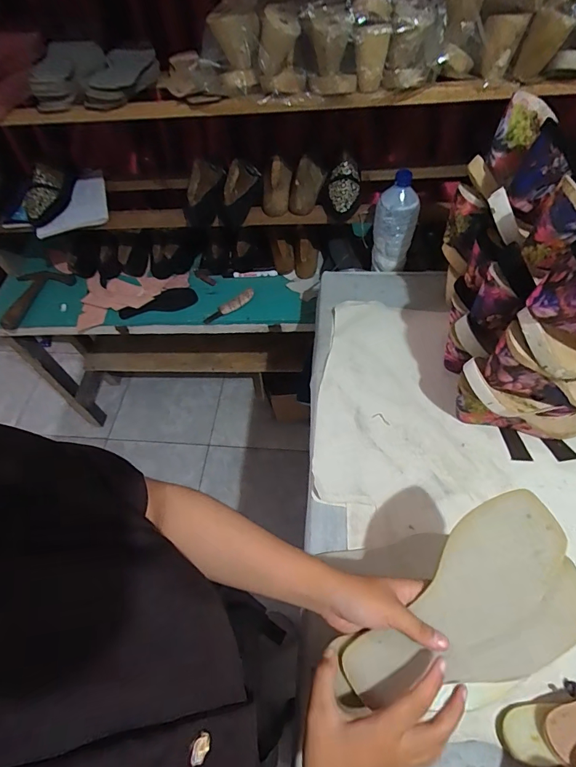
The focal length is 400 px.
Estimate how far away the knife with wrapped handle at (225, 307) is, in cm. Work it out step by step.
Endpoints: (204, 323), (254, 292)
Real size ~ 15.0 cm
Size in pixels = sqrt((254 - 204)**2 + (323 - 292)**2) = 59 px
Distance = focal length * real size / size in pixels = 400 * 15.0 / 59 = 101.7 cm
